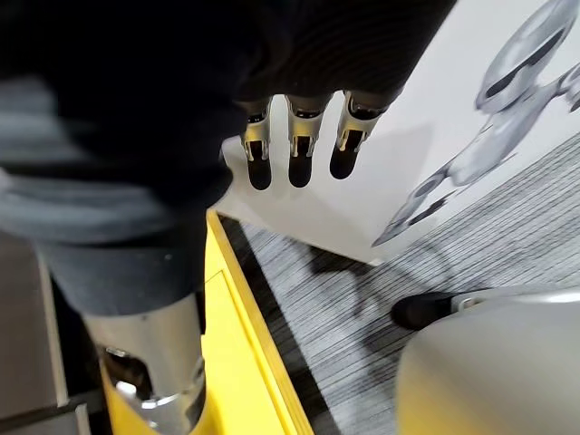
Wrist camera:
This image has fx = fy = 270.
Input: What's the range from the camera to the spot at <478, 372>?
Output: Roughly 10.9 cm.
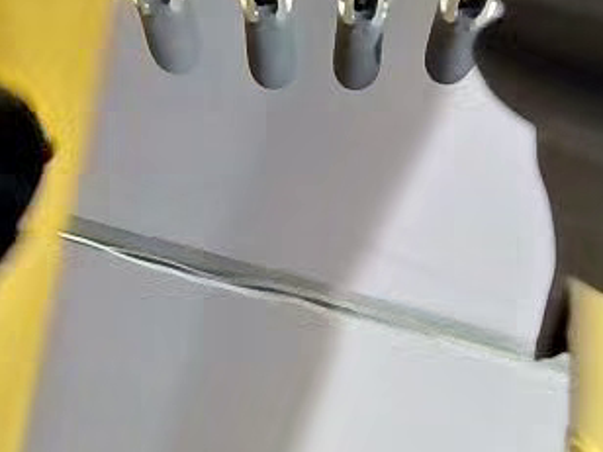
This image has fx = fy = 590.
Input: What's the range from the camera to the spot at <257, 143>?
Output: Roughly 66.3 cm.
